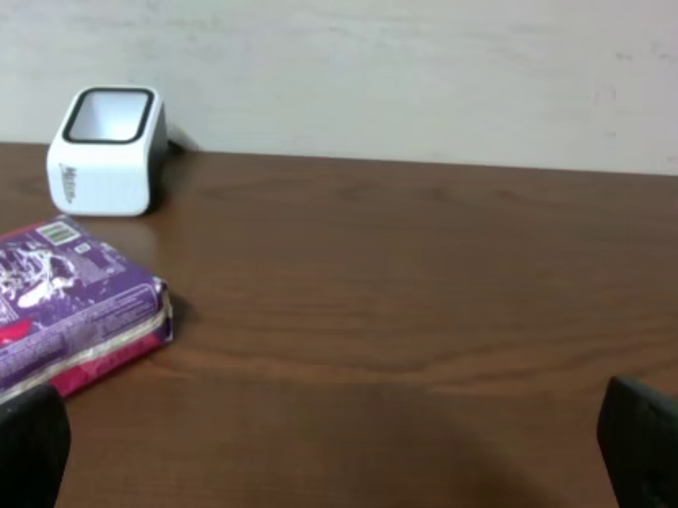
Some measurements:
i need the depth for the worktop at pixel (462, 306)
Answer: 15.4in.
Depth of the spot at pixel (87, 407) from the viewer?
Answer: 11.7in.
Depth of the purple packet at pixel (20, 321) from the viewer?
Answer: 10.7in.
Measure the white scanner at pixel (108, 150) to the purple packet at pixel (20, 321), straight line.
Answer: 8.8in.
In this picture, how far from the camera is the white scanner at pixel (108, 150)?
Answer: 17.8in.
distance from camera to the spot at pixel (167, 464)?
Answer: 10.6in.
